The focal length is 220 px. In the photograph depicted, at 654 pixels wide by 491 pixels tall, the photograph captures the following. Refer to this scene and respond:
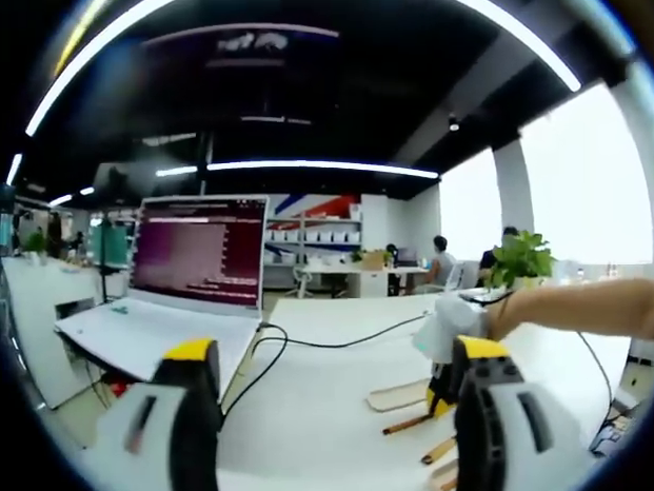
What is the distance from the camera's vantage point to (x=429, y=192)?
451.9 cm

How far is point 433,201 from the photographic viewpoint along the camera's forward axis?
435.2cm

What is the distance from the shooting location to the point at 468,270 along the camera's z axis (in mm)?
2948

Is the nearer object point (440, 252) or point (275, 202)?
point (440, 252)

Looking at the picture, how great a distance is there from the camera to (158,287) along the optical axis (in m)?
0.362

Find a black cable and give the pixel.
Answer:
(328, 346)

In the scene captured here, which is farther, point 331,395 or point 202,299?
point 202,299

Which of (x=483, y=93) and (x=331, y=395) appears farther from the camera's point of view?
(x=483, y=93)

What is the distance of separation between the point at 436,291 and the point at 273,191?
438.2cm

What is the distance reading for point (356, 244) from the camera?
17.315ft

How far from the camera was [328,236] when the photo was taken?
5.270 meters

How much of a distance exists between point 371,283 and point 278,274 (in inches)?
108.84

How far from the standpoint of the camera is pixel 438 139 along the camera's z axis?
2801 millimetres

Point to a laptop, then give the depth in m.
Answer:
(183, 279), 0.375 m

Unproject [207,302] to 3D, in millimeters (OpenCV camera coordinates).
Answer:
(-230, 110, 370)

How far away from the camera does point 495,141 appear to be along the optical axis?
2.282m

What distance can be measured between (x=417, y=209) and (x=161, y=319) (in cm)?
547.6

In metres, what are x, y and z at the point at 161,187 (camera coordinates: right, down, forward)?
(-4.017, -1.391, 4.069)

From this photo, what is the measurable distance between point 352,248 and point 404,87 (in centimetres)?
386.4
